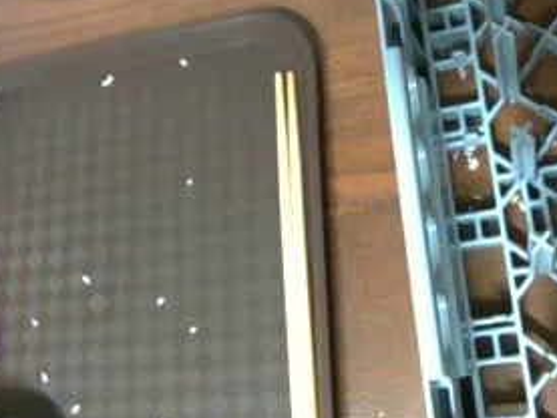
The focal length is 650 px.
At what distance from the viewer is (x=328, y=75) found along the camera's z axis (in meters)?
0.438

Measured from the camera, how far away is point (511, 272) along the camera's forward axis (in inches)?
13.74

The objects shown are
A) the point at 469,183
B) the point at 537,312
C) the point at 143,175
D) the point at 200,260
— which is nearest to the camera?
the point at 537,312

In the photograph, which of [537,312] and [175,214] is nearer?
[537,312]

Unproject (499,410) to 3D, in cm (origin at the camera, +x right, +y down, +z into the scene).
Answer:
(12.2, 11.2, 34.6)

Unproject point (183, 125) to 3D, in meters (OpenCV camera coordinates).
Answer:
(-0.064, -0.058, 0.468)

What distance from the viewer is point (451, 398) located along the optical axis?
0.933 ft

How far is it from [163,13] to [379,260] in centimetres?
25.1

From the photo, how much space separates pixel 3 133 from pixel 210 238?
200 millimetres

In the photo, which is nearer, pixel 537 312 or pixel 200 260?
pixel 537 312

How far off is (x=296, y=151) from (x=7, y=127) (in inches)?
9.41

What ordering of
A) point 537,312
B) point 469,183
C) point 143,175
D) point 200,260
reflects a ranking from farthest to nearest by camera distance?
point 143,175 → point 200,260 → point 469,183 → point 537,312

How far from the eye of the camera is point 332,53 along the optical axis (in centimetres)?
44.1

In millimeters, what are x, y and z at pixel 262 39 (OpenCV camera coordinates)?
(-10, -117, 459)

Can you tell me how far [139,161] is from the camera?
47.5cm

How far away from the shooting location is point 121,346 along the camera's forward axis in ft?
1.471

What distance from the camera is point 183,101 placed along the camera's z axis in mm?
472

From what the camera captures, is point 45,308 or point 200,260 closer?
point 200,260

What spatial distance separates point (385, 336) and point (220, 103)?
0.196 meters

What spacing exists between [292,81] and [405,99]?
14.6cm

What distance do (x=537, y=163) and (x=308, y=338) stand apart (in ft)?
0.565

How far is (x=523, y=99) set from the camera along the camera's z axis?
369 mm

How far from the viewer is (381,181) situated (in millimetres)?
408
